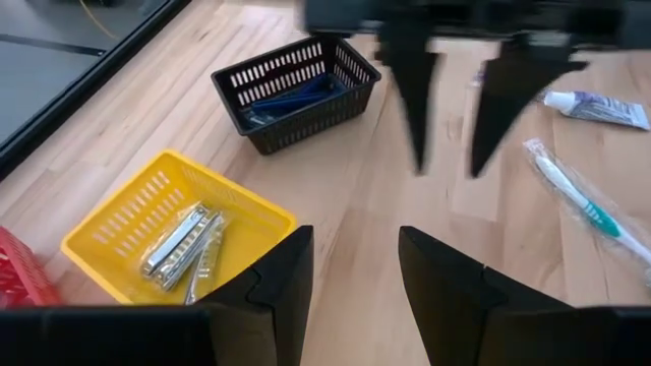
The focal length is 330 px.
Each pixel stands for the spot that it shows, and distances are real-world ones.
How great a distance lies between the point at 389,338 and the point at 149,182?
0.24 meters

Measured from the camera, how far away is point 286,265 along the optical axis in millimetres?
77

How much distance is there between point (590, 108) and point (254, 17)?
47.5 centimetres

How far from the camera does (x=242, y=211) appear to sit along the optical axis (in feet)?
0.94

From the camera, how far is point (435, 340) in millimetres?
79

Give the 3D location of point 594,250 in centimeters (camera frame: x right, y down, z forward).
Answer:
(22.0, 5.3, 26.9)

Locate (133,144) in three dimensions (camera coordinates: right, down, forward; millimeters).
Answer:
(-229, -49, 385)

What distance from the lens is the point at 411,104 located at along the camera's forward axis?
178 millimetres

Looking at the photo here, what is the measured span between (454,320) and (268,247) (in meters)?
0.24

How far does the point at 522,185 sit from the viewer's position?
31.0 cm

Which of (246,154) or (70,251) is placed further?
(246,154)

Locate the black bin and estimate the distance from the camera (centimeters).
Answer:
[295,92], 40.6 centimeters

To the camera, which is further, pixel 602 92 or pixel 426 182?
pixel 602 92

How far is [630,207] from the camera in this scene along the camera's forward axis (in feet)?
0.95

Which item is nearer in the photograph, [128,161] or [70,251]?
[70,251]

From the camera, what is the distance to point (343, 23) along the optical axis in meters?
0.15

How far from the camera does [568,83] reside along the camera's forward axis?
38.5 centimetres
